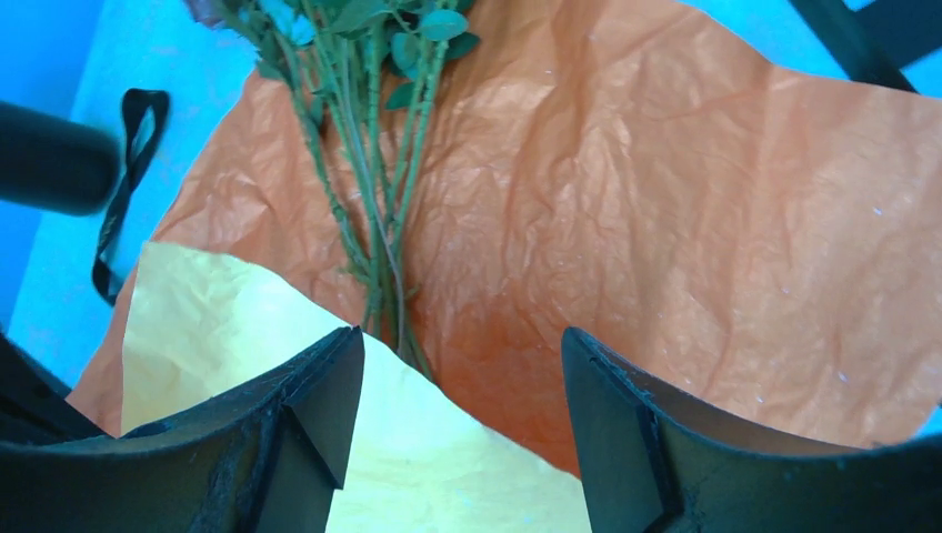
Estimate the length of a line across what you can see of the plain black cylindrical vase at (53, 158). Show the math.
Real size ~ 9.1 cm
Opposite edges: (41, 207), (63, 120)
Size in pixels = sqrt((63 - 41)**2 + (207 - 120)**2) = 90 px
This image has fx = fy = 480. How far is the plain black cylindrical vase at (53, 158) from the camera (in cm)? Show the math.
Distance = focal length * real size / size in pixels = 480 * 9.1 / 90 = 48.5 cm
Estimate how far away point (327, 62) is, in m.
0.363
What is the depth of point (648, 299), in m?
0.276
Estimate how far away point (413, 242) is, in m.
0.345
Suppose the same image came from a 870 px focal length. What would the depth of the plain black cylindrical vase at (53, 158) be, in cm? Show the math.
Distance = focal length * real size / size in pixels = 870 * 9.1 / 90 = 88.0 cm
